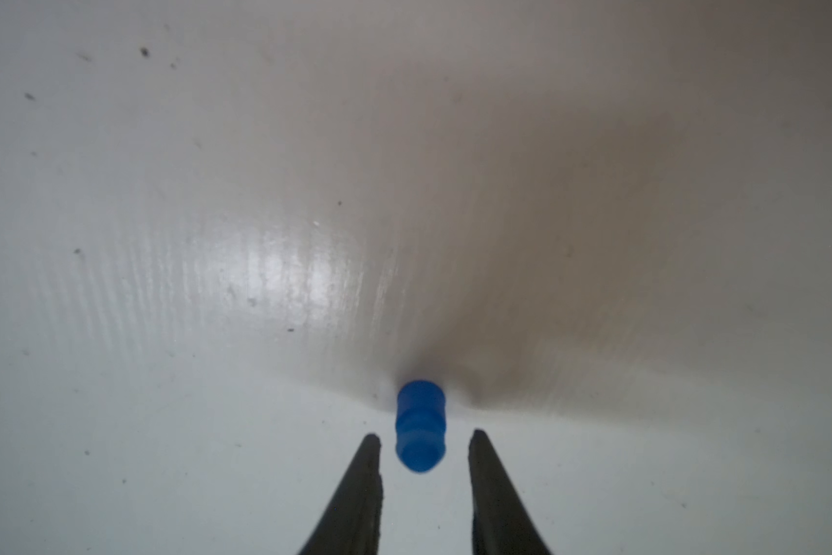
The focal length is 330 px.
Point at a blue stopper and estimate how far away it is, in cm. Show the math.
Pixel: (421, 399)
Edge pixels: (396, 426), (446, 426)
Size in pixels = 446 − 396 = 50 px
True size ≈ 1.5 cm
Distance = focal length × true size ÷ size in pixels = 330 × 1.5 ÷ 50 = 9.9 cm
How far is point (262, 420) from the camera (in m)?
0.109
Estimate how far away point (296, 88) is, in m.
0.074
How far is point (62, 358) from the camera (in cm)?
9.8
